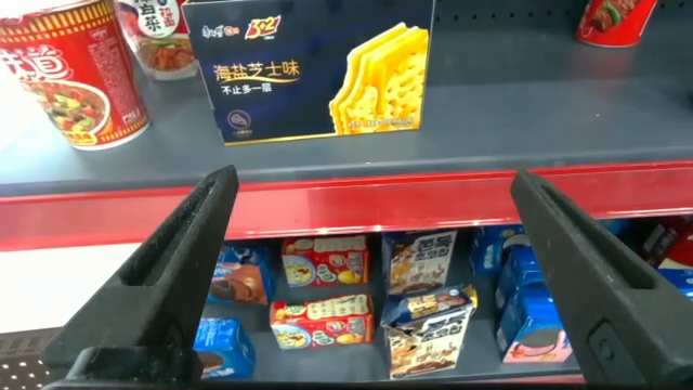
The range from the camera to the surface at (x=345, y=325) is 50.2 centimeters.
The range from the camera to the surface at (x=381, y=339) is 53.8 centimeters.
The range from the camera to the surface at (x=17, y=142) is 28.4 centimeters.
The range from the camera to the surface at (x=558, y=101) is 31.1 centimeters.
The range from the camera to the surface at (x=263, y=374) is 50.5 centimeters.
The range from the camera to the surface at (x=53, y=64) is 22.6 centimeters.
